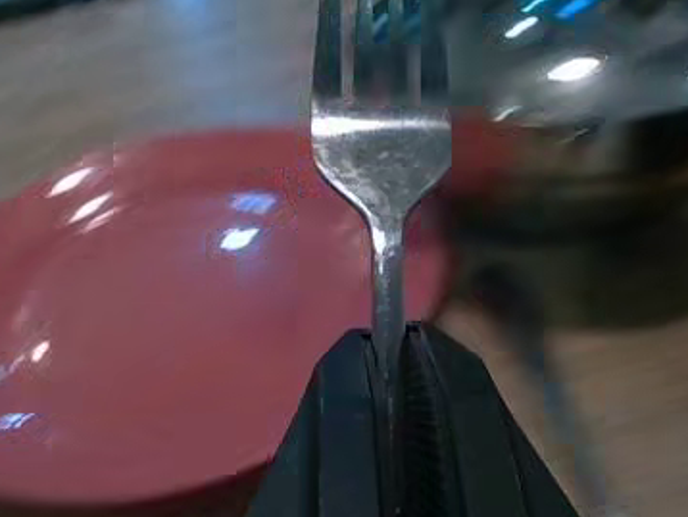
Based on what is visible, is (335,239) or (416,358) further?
(335,239)

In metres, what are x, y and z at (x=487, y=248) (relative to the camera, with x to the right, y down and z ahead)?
(0.052, -0.004, 0.291)

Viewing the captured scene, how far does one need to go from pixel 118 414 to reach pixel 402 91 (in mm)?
153

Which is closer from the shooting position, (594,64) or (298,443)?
(298,443)

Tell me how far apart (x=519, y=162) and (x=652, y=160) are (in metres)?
0.04

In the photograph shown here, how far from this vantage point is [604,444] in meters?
0.22

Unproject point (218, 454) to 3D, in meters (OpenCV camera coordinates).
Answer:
(-0.036, 0.055, 0.221)

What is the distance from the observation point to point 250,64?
0.46m

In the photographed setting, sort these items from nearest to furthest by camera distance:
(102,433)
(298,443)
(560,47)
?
(298,443) → (102,433) → (560,47)

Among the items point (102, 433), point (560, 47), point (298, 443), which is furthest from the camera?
point (560, 47)

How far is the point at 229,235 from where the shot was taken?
0.31 m

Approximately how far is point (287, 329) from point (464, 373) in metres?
0.17

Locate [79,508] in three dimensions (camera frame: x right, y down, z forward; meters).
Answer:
(-0.074, 0.070, 0.215)

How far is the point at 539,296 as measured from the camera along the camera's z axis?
269 millimetres

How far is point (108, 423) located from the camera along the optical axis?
23.8 cm

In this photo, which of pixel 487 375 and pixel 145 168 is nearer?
pixel 487 375

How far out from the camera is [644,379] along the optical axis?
23.7 cm

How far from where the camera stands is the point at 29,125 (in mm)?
440

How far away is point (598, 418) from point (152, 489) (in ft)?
0.41

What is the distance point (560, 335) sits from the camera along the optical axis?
254 mm

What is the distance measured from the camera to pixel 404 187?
12.5cm

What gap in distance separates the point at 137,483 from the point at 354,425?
0.492ft

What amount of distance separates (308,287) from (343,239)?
2.7 centimetres
